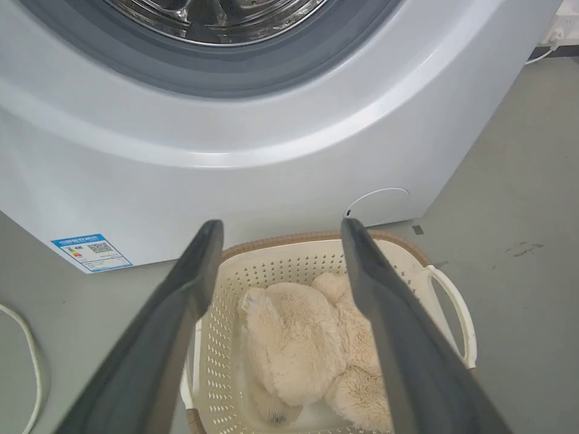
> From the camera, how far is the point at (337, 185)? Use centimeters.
41.7 cm
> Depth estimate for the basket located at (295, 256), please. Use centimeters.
41.5 cm
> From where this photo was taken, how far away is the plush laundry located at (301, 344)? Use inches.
13.1 in
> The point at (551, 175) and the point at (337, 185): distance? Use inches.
23.3 in
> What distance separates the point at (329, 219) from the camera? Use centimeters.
49.2 cm
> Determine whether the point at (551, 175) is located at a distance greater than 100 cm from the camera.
no
